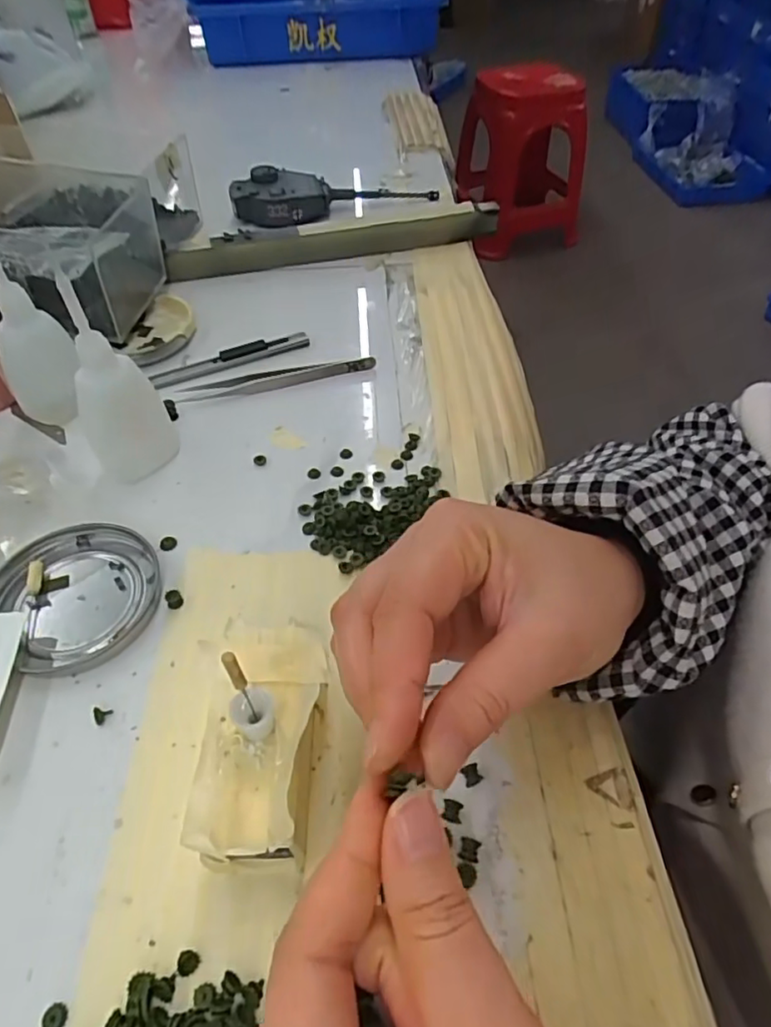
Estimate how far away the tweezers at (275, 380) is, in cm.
38.5
